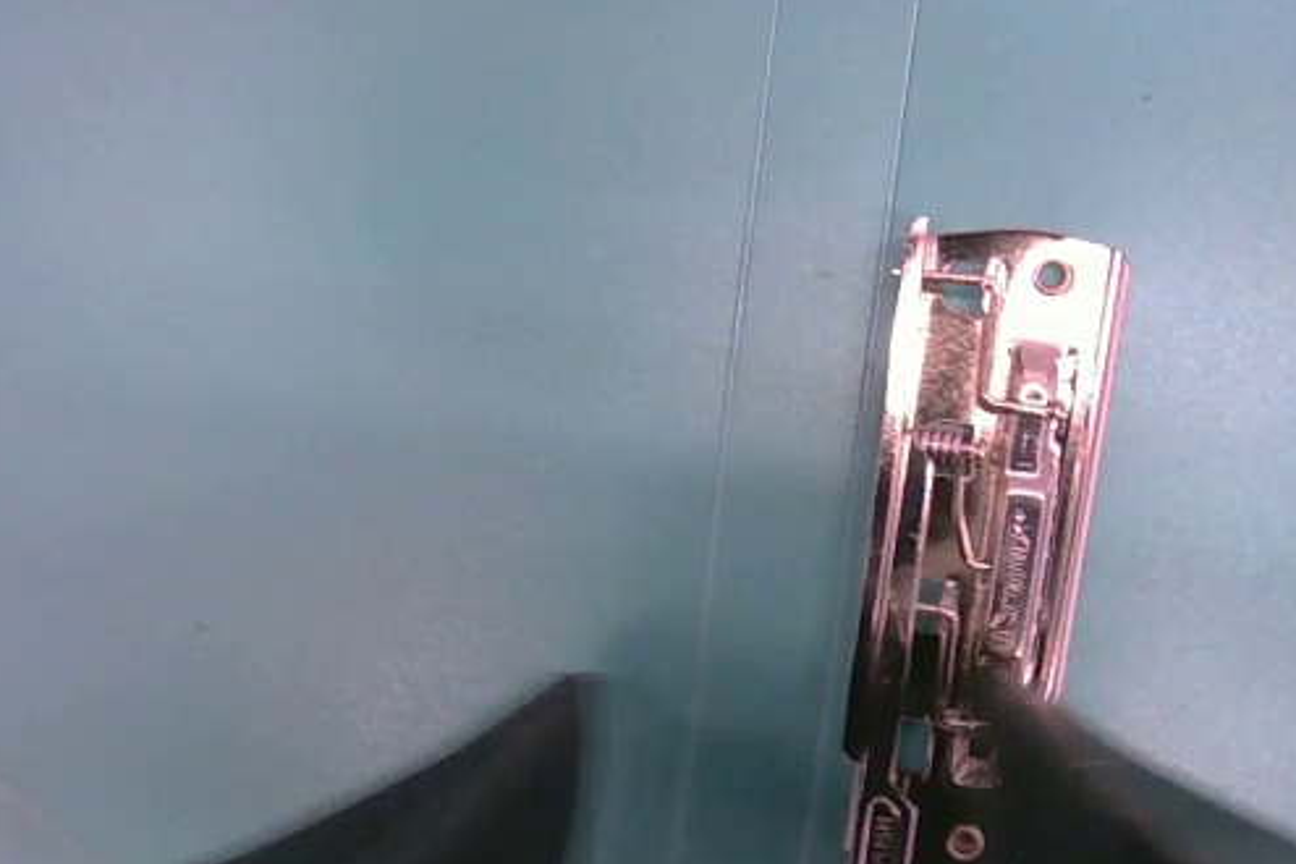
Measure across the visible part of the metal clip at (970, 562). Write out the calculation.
Actual span: about 3.2 cm
Opposite edges: (871, 550), (1076, 575)
Span in the image = sqrt((1076 - 871)^2 + (575 - 550)^2) = 207 px
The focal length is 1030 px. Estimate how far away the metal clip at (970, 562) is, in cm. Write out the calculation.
Depth = focal length * actual span / span in the image = 1030 * 3.2 / 207 = 15.9 cm
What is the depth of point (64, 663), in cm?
16.1
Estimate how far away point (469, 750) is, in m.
0.112
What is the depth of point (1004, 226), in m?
0.155
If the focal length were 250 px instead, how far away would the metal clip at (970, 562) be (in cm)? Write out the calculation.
Depth = focal length * actual span / span in the image = 250 * 3.2 / 207 = 3.9 cm
